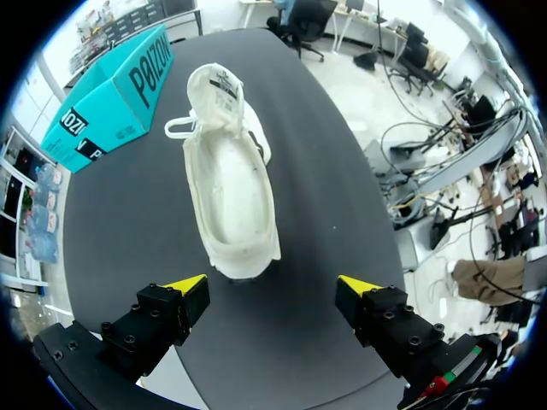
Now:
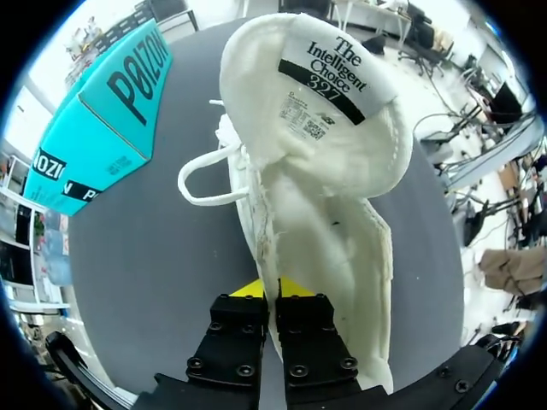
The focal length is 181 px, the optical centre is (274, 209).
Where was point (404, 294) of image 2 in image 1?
[319, 237]
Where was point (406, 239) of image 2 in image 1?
[321, 194]
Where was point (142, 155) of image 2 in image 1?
[143, 127]
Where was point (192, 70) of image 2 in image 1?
[187, 72]
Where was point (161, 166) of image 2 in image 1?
[155, 137]
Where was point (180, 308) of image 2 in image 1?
[148, 229]
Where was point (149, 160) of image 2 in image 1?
[147, 132]
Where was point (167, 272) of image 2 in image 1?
[145, 203]
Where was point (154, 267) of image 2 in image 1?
[137, 200]
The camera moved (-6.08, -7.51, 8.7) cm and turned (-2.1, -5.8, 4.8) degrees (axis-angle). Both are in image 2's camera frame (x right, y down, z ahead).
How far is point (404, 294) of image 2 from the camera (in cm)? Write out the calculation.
Same point in image 1: (319, 237)
Lens distortion: too large to triangulate
Depth ≈ 15.3 cm
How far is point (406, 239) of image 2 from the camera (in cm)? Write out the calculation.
Same point in image 1: (321, 194)
Lens distortion: too large to triangulate
Depth ≈ 16.9 cm
